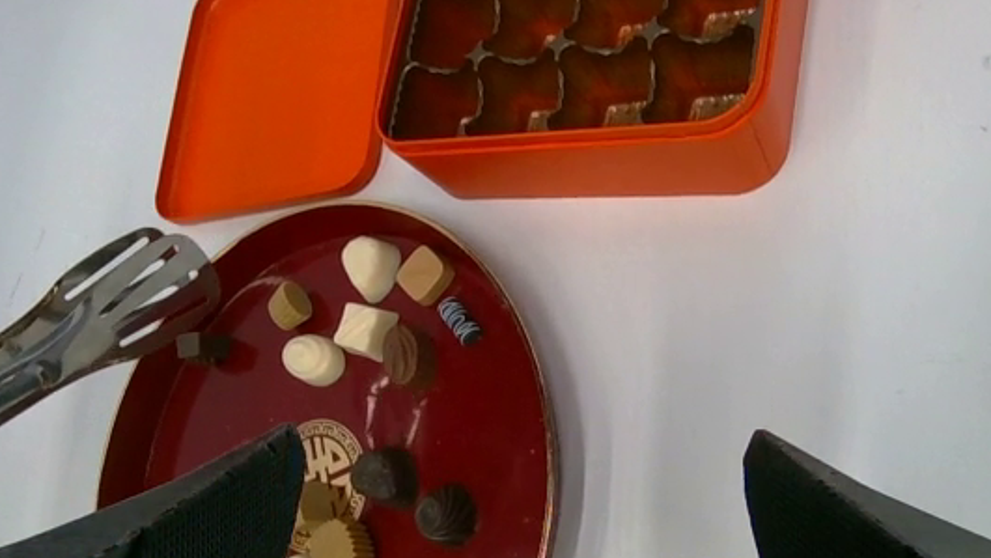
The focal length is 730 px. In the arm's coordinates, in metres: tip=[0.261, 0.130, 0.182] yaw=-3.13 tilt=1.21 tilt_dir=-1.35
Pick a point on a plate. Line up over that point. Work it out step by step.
Plate: at (476, 432)
Going straight down, the gripper lands at: (726, 513)
Offset right in the picture ~ -0.115 m
Offset up in the picture ~ 0.040 m
Picture right, in the arm's axes = (cos(yaw), sin(yaw)) = (cos(-3.13), sin(-3.13)) = (-1.000, -0.012)
Picture up, in the arm's axes = (-sin(yaw), cos(yaw)) = (0.012, -1.000)
Move = offset right * picture right + offset up * picture up = -0.115 * (-1.000, -0.012) + 0.040 * (0.012, -1.000) = (0.115, -0.039) m
Goal = tip + move = (0.261, 0.130) + (0.115, -0.039) = (0.376, 0.091) m
Distance to move = sqrt(0.115**2 + (-0.039)**2) = 0.121 m
Lined up before moving (within 0.02 m)? 0.121 >= 0.02, so no
